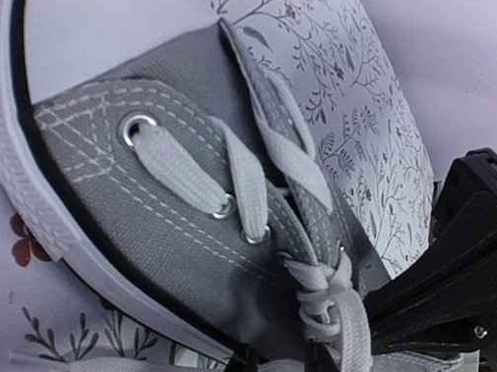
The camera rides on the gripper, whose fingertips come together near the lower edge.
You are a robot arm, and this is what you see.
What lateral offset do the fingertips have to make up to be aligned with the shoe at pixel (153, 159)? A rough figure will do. Looks like 1 inch to the left.
